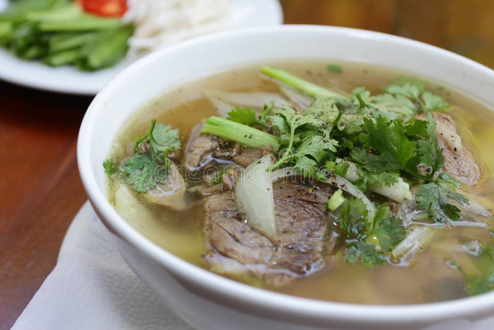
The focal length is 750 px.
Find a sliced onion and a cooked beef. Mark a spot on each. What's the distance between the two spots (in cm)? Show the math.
Sliced onion: at (331, 181), depth ≈ 30.0 cm
Cooked beef: at (259, 247), depth ≈ 28.2 cm
Difference across the image ≈ 3.8 cm
Depth difference = 30.0 - 28.2 = 1.8 cm
Straight-line distance = √(difference across the image² + depth difference²) = √(3.8² + 1.8²) = 4.2 cm
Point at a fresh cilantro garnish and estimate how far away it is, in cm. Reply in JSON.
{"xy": [148, 158], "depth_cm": 32.7}
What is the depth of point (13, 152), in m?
0.423
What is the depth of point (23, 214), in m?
0.377
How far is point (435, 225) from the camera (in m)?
0.299
